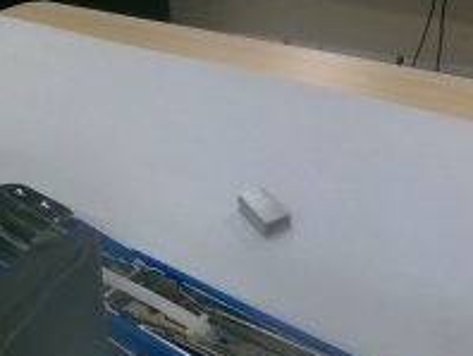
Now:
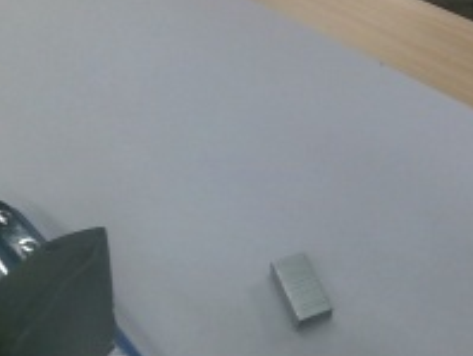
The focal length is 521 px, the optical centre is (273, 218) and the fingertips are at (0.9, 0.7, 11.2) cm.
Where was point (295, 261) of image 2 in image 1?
[257, 193]
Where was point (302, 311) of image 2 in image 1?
[266, 217]
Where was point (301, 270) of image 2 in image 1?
[263, 197]
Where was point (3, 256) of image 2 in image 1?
[31, 211]
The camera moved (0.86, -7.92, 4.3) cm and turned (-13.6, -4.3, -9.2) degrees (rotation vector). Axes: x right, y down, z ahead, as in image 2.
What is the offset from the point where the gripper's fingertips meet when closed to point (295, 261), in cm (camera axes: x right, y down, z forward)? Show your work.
Same point in image 1: (257, 193)
Lens distortion: small
With the camera's turn undone = (257, 193) rotated by (13.6, 4.3, 9.2) degrees = (311, 66)
Shift in y = 66 - 261 = -195 px
Pixels from centre = 66 - 218 = -152 px
Depth = (focal length · move down - pixels from centre · move ahead) / shift = (521 · (-7.92) - (-152) · 4.3) / (-195) = (-4126.32 - (-653.6)) / (-195) = -3472.72 / (-195) = 17.8 cm
Right of the camera = (x - centre x) · depth / focal length = (295 - 273) · 17.8 / 521 = 0.8 cm
Down from the camera = (y - centre y) · depth / focal length = (261 - 218) · 17.8 / 521 = 1.5 cm
From the fingertips = (right, down, depth) - fingertips = (0.8, 1.5, 17.8) - (0.9, 0.7, 11.2) = (-0.1, 0.8, 6.6) cm
Between the fingers? no
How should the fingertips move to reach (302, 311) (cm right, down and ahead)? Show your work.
Same point in image 1: (266, 217)
Lens distortion: small
With the camera's turn undone = (266, 217) rotated by (13.6, 4.3, 9.2) degrees = (316, 93)
Shift in y = 93 - 311 = -218 px
Pixels from centre = 93 - 218 = -125 px
Depth = (focal length · move down - pixels from centre · move ahead) / shift = (521 · (-7.92) - (-125) · 4.3) / (-218) = (-4126.32 - (-537.5)) / (-218) = -3588.82 / (-218) = 16.5 cm
Right of the camera = (x - centre x) · depth / focal length = (302 - 273) · 16.5 / 521 = 0.9 cm
Down from the camera = (y - centre y) · depth / focal length = (311 - 218) · 16.5 / 521 = 2.9 cm
From the fingertips = (right, down, depth) - fingertips = (0.9, 2.9, 16.5) - (0.9, 0.7, 11.2) = (0.0, 2.2, 5.3) cm
Between the fingers? no
